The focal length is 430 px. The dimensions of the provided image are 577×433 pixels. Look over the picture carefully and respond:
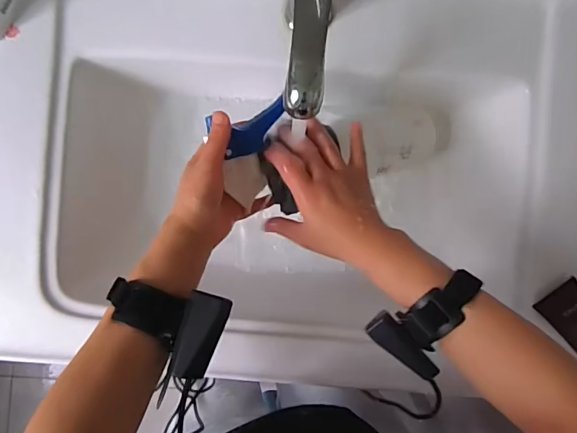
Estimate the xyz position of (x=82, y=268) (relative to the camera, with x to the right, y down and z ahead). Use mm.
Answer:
(-241, 61, 487)

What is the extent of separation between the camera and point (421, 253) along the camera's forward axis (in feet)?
1.299

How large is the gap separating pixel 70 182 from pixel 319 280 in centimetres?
33.7

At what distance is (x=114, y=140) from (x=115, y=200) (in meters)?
0.073

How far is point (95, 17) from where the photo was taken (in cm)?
48.5

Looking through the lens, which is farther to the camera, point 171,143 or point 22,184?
point 171,143

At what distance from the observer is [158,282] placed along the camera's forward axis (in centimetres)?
36.5

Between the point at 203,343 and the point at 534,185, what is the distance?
1.293 ft

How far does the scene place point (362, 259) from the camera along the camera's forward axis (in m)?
0.398

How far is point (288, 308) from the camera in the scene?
1.957 feet

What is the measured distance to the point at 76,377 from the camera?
0.308 meters

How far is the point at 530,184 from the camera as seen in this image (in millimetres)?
486

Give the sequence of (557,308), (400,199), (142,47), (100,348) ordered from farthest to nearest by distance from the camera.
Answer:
1. (400,199)
2. (142,47)
3. (557,308)
4. (100,348)

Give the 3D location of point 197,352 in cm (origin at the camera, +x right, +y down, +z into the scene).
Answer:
(-7.4, 10.9, 33.6)

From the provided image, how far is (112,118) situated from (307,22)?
28.6 centimetres

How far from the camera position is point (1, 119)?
18.52 inches

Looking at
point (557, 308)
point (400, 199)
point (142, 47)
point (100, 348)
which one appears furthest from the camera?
point (400, 199)

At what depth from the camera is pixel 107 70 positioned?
19.74 inches

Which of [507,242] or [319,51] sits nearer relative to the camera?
[319,51]

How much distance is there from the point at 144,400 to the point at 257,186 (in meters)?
0.230

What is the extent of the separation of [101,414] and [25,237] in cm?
28.5

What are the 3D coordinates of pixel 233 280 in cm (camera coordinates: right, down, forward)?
(-7.8, 9.0, 59.1)

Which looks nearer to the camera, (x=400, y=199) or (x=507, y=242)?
(x=507, y=242)
